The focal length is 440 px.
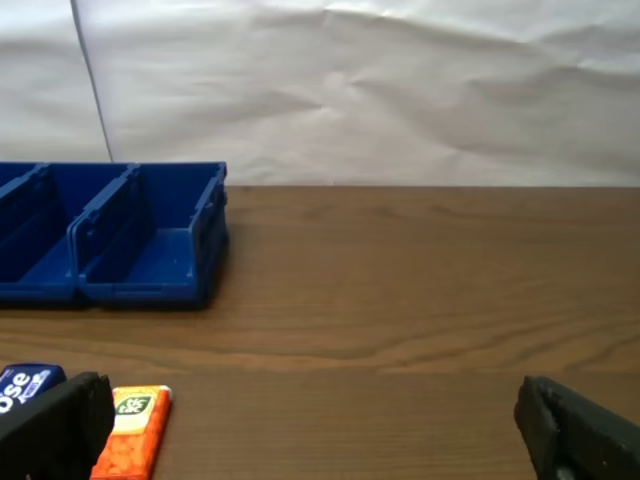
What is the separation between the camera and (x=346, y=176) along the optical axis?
61.3 cm

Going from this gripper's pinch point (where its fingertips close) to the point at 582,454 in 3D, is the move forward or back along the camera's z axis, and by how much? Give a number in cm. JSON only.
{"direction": "back", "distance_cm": 2.4}

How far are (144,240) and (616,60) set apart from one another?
23.60 inches

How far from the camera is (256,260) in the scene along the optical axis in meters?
0.441

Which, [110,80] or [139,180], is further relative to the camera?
[110,80]

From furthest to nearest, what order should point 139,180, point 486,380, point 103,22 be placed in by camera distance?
point 103,22 → point 139,180 → point 486,380

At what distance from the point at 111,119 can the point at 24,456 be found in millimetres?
590

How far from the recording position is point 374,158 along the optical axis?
1.962 ft

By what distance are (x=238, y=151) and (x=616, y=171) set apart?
52.7 centimetres

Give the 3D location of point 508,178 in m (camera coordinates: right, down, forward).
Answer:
(0.265, -0.087, 0.612)

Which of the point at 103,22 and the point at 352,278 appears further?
the point at 103,22

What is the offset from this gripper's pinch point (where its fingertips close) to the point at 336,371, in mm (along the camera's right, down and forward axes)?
(12, 64, 217)

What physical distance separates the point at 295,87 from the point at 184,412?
0.410 metres

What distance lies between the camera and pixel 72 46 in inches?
20.91

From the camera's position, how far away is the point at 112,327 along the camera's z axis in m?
0.351

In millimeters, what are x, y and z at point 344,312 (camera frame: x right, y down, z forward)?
(21, 62, 373)

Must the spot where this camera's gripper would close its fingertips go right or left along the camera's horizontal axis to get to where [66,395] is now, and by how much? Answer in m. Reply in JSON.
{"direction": "left", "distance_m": 0.048}

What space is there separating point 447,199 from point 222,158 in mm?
309

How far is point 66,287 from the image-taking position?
353mm

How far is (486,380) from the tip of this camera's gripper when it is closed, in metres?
0.252

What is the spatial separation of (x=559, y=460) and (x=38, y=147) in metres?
0.699

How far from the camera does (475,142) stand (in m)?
0.586

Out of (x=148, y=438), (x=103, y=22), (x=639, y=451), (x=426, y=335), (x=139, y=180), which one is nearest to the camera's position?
(x=639, y=451)

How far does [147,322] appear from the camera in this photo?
0.357 m

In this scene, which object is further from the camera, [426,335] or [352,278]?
[352,278]

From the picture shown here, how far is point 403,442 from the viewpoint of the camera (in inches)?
10.51

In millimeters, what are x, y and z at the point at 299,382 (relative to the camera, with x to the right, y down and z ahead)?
(-15, 100, 307)
